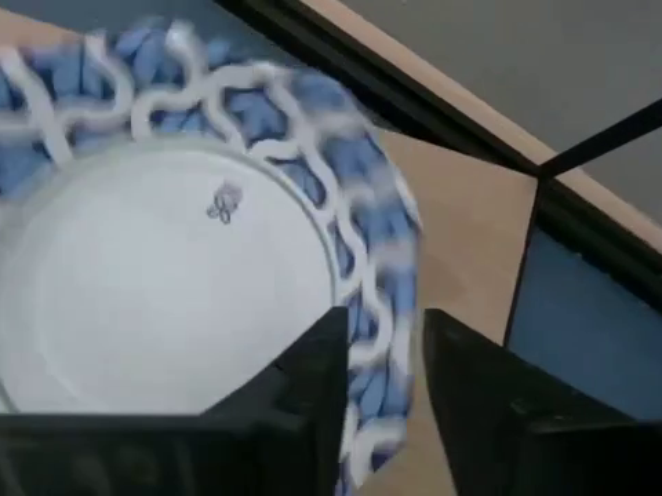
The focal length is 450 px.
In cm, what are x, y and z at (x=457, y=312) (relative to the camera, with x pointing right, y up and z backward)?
(5.6, -2.8, -19.6)

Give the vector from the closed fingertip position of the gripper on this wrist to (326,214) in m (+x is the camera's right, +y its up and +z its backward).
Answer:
(-0.016, 0.033, -0.082)

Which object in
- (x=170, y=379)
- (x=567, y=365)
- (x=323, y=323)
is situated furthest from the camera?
(x=567, y=365)

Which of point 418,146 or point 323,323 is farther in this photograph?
point 418,146

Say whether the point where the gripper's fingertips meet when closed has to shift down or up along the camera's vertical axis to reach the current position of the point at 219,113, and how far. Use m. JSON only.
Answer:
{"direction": "up", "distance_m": 0.075}

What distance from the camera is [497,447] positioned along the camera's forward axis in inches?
2.49

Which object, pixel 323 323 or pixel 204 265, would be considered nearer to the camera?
pixel 323 323

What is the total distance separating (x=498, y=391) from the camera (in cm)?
6.4

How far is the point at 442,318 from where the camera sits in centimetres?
9.5

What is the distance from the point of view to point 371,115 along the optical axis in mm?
245

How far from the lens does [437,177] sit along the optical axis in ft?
0.666

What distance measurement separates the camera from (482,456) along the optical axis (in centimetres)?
6.9

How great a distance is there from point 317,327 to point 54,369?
13.9 centimetres

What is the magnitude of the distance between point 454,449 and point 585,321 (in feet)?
0.640

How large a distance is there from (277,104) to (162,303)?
96 millimetres

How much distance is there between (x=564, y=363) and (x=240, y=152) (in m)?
0.200

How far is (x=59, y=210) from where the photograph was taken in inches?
7.38

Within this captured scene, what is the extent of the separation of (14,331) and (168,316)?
0.057m

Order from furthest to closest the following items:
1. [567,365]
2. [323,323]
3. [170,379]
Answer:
1. [567,365]
2. [170,379]
3. [323,323]

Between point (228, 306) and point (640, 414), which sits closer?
point (228, 306)

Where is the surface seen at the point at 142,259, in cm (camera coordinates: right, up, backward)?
(-7.8, -0.5, -18.9)

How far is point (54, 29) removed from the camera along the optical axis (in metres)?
0.209

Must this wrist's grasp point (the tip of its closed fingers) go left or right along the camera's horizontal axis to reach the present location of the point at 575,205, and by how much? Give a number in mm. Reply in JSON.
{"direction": "right", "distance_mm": 113}

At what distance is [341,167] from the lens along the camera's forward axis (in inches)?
7.43

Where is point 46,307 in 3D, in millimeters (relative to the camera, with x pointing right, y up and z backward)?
(-114, -24, -182)

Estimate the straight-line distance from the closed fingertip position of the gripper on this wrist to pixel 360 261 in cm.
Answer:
7.6

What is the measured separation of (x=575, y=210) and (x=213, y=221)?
182mm
